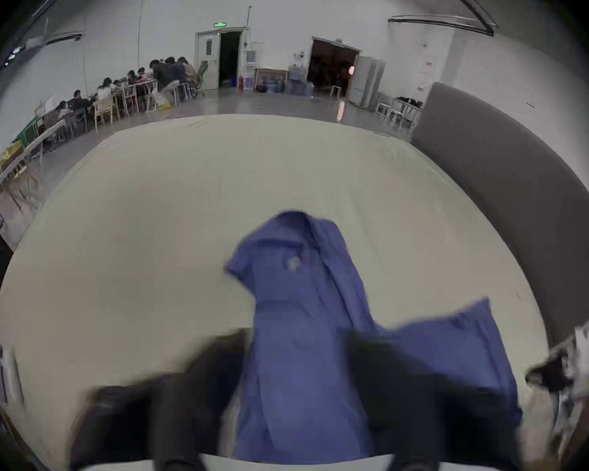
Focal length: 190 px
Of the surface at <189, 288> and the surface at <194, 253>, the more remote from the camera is the surface at <194, 253>.
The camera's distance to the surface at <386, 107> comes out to four hundred forty-six centimetres.
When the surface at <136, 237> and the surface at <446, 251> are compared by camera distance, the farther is the surface at <446, 251>.
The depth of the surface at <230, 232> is thirty-five centimetres.
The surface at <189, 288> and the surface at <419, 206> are sixty-four centimetres apart.
